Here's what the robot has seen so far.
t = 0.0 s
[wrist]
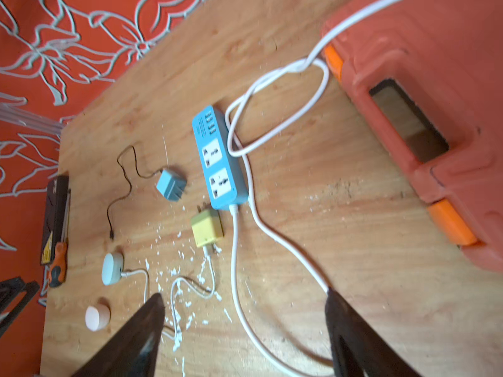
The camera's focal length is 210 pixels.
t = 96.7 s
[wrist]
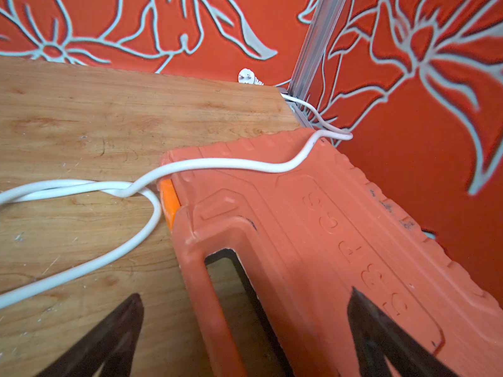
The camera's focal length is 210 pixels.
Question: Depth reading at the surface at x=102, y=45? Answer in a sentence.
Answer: I'd say 38 centimeters.

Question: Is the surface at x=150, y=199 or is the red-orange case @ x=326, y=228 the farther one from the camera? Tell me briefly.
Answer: the surface at x=150, y=199

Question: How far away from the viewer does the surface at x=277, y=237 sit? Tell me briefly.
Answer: 15 centimeters, roughly.

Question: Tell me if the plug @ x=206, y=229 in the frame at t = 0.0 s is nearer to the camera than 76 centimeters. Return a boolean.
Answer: true

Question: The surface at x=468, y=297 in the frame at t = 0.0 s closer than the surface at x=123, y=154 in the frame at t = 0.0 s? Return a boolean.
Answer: true

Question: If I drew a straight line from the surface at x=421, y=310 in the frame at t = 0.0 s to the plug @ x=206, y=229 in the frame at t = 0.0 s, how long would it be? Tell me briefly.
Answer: 26 centimeters

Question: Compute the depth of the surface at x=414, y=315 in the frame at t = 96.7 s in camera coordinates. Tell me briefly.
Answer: About 14 centimeters from the camera.

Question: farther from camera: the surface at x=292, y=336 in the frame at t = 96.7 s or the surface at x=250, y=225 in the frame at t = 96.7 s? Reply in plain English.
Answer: The surface at x=250, y=225 in the frame at t = 96.7 s, by depth.

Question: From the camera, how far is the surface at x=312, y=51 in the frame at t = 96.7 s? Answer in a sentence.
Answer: Its depth is about 47 centimeters.

